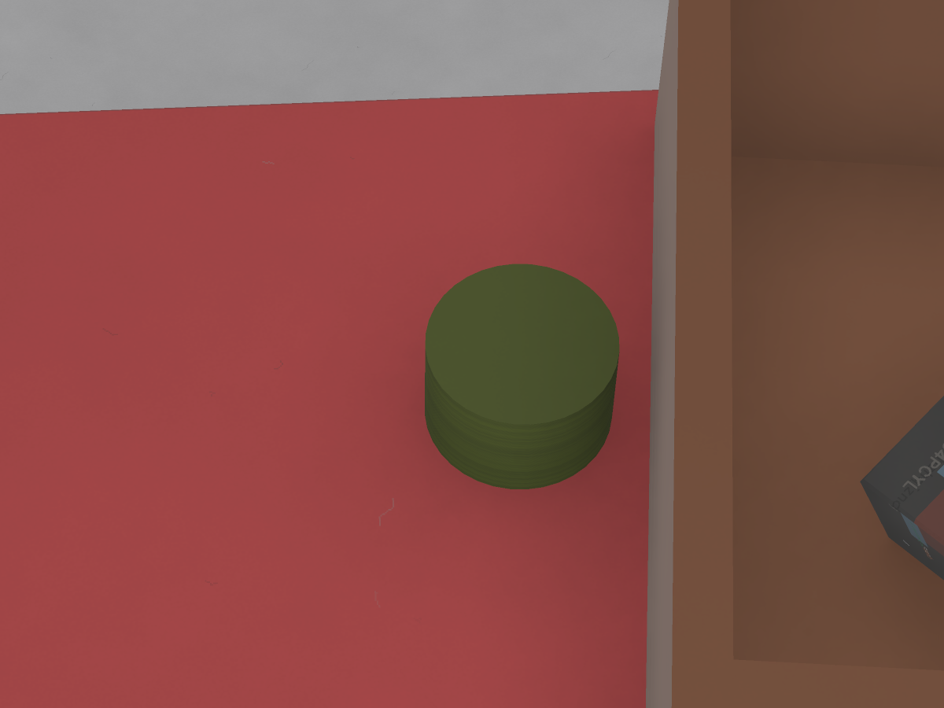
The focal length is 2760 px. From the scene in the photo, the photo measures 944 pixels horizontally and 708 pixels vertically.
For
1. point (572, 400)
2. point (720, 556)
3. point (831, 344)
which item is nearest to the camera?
point (720, 556)

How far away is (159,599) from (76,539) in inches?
0.97

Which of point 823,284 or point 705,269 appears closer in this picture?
point 705,269

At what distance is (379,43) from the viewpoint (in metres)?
1.218

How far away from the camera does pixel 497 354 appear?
24.18 inches

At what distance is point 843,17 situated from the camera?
0.633 meters

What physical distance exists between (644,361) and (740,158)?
0.064 m

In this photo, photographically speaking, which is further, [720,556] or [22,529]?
[22,529]

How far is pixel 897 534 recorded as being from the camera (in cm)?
60.8

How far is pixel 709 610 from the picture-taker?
0.525 meters

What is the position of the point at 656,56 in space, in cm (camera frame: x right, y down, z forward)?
(8.3, -13.3, 123.8)

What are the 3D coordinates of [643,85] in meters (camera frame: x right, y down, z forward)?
(0.078, -0.122, 1.254)

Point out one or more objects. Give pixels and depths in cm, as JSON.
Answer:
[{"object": "cylinder", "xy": [520, 375], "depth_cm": 61.1}]

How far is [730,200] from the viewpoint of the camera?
57.9 centimetres

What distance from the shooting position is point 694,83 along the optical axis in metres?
0.597

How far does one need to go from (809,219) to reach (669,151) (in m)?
0.067

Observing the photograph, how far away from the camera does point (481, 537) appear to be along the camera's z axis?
61.9 cm

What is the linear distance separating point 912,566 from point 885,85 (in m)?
0.117
